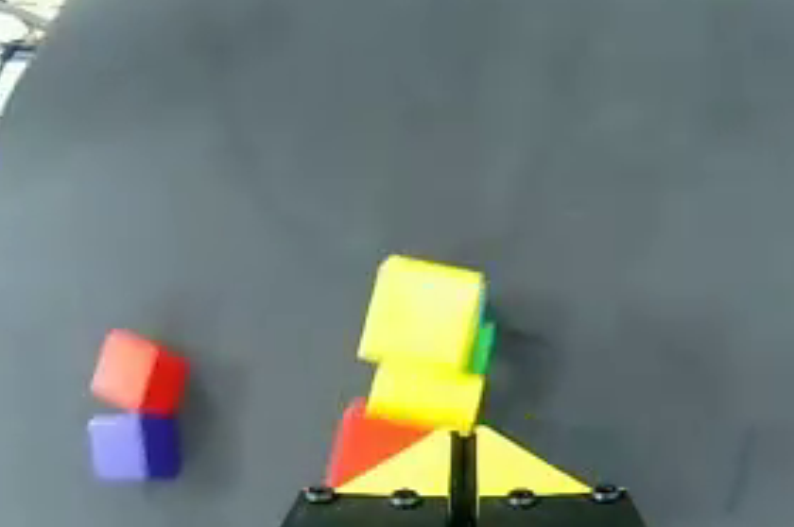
**From the camera's angle, does the top red cube near 137,378 head right if it's pushed at the yellow cube near 426,301?**
Yes.

**Is the top red cube near 137,378 lost if only the left half of the frame is kept?**
No.

**If a robot asked for the item further right, in the camera's view, chose wrongly, which did it take, the purple cube near 131,443 or the yellow cube near 426,301?**
The purple cube.

